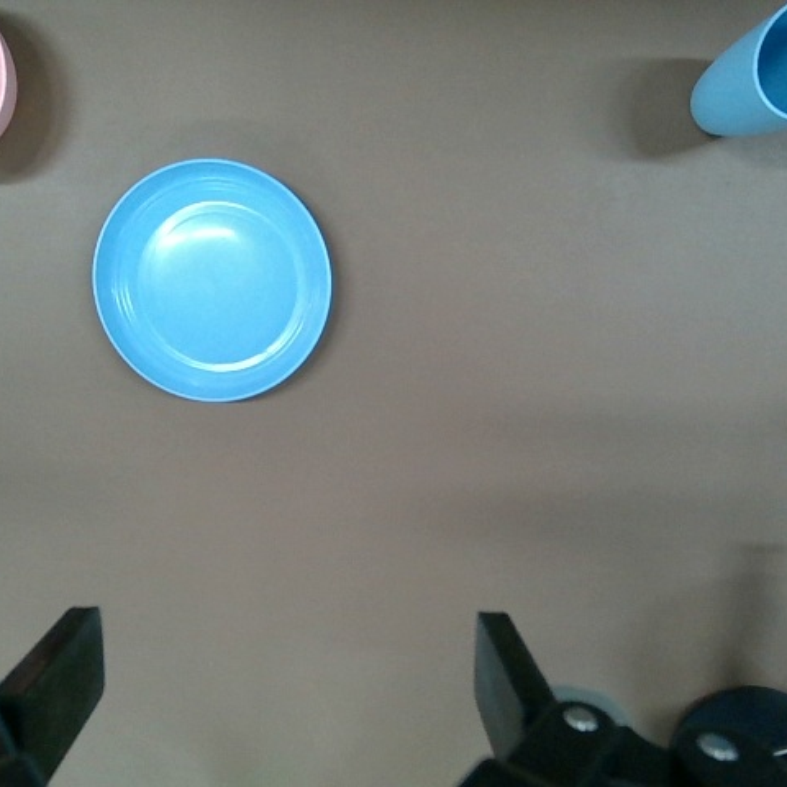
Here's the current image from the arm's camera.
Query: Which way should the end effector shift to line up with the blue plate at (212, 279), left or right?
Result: left
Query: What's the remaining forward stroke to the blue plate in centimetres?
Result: 39.4
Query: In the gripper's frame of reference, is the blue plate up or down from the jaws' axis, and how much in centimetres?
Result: 11.4 up
